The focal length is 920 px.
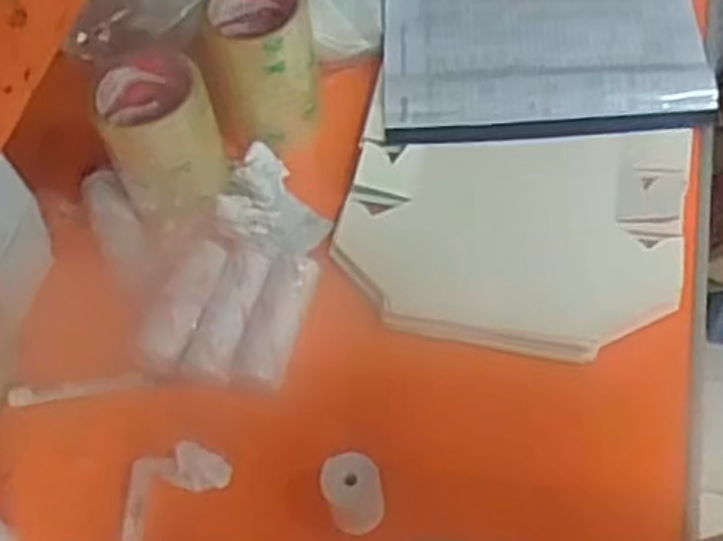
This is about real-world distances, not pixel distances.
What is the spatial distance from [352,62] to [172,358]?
1.150 feet

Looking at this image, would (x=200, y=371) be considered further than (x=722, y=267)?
No

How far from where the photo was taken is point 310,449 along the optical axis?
723 millimetres

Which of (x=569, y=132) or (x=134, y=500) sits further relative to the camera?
(x=569, y=132)

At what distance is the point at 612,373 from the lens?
71.5cm

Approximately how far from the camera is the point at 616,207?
2.520ft

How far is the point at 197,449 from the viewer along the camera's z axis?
66.9 cm

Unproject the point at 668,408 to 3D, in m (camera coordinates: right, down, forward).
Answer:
(0.239, 0.107, 0.717)

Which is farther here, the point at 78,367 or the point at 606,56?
the point at 606,56

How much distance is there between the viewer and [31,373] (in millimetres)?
704

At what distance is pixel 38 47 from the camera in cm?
43.7

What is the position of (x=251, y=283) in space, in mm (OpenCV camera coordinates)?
(-87, 10, 721)

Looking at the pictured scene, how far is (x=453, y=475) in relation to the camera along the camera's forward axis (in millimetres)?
735

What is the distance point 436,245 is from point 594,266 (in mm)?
132

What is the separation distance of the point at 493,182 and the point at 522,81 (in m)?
0.11

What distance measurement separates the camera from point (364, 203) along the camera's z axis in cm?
79.2

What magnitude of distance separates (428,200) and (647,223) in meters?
0.18

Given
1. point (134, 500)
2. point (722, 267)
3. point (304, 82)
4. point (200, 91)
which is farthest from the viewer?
point (722, 267)

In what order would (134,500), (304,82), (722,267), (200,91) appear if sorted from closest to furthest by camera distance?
(134,500), (200,91), (304,82), (722,267)

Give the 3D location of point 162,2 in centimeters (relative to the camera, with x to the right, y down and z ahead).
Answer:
(-18.2, -24.6, 83.5)

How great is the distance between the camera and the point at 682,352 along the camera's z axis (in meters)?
0.71

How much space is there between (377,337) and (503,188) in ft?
0.58

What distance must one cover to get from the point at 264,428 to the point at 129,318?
137 millimetres
